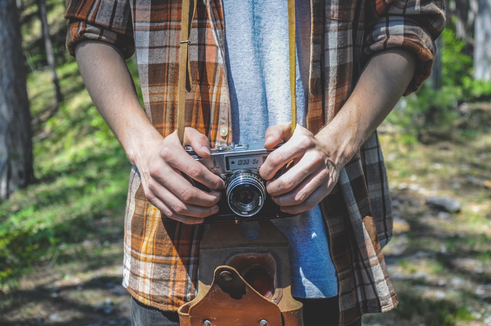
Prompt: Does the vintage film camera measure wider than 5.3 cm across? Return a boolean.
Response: true

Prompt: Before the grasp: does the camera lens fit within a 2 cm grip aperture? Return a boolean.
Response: false

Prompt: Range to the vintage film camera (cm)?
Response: 85.1

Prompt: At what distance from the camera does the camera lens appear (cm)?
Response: 86.0

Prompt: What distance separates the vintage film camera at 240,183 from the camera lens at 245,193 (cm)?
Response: 1.6

